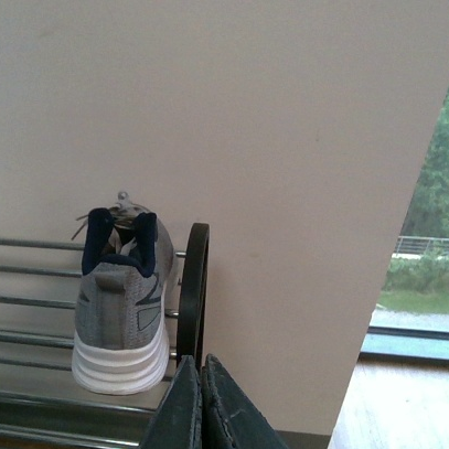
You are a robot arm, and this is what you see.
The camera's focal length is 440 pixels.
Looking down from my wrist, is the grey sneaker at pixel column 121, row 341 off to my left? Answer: yes
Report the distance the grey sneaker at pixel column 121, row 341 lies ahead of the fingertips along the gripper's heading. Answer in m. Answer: 0.19 meters
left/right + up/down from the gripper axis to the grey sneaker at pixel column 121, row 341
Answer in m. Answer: left 0.04 meters, then down 0.14 meters
